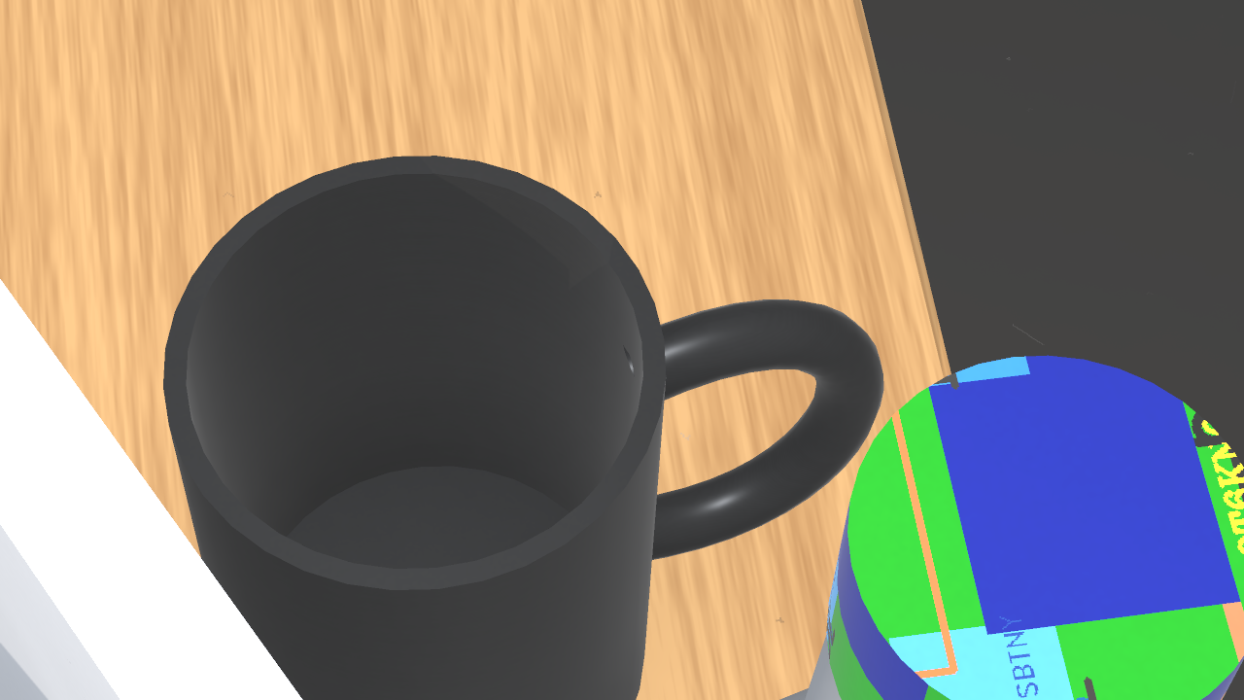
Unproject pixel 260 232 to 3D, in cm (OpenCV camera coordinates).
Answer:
(-4.9, -1.6, 37.4)

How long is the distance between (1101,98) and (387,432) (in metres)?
0.946

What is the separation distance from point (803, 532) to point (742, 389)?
2.8cm

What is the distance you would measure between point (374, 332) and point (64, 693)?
0.413ft

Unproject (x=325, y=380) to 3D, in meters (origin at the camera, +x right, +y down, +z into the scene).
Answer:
(-0.045, 0.005, 0.418)

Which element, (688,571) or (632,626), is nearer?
(632,626)

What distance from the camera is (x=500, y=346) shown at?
41.6 centimetres

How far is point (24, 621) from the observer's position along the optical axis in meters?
0.291

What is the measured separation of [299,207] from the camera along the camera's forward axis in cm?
37.7

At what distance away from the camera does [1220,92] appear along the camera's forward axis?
134.0cm

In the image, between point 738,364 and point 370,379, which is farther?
point 370,379

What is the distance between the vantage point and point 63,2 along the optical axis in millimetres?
504

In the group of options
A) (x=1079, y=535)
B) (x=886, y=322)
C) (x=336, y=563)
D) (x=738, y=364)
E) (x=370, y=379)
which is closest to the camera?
(x=1079, y=535)

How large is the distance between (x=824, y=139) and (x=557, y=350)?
0.340 feet

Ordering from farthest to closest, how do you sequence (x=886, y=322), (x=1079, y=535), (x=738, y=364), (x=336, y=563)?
1. (x=886, y=322)
2. (x=738, y=364)
3. (x=336, y=563)
4. (x=1079, y=535)

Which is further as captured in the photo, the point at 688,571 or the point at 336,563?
the point at 688,571

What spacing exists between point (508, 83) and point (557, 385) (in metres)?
0.097

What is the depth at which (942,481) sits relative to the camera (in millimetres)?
197

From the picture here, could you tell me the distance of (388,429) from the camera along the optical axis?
0.439 m

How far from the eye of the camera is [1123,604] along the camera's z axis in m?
0.192

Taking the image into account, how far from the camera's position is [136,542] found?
26.0 cm

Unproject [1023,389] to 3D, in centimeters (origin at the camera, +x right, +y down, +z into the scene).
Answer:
(2.9, 0.3, 20.1)

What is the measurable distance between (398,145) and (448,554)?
0.274 feet
